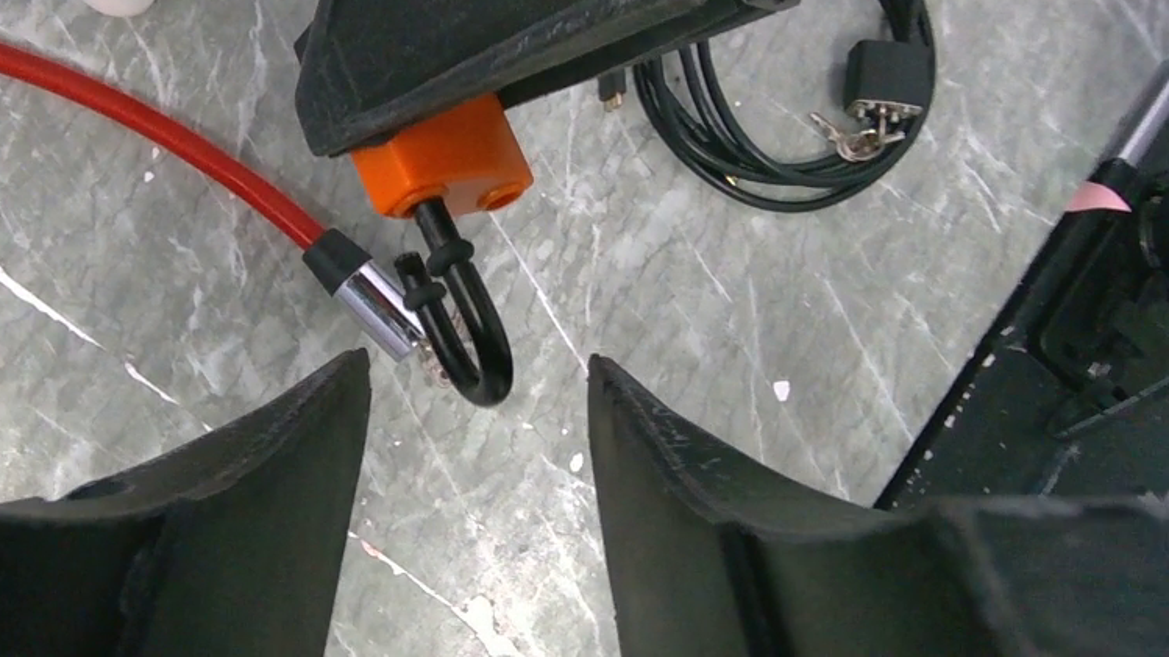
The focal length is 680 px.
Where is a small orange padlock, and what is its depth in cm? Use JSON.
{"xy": [454, 158], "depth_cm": 13.2}
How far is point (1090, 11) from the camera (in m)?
0.36
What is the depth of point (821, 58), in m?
0.34
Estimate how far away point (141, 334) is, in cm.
28.6
